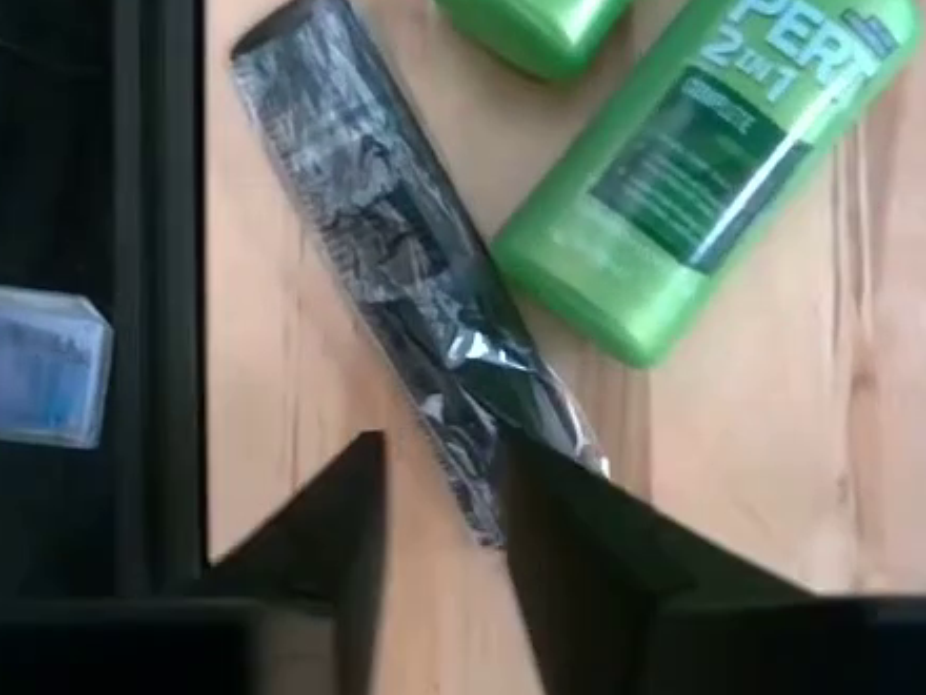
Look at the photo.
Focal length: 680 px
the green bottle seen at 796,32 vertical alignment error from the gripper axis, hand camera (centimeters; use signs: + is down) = -6.3
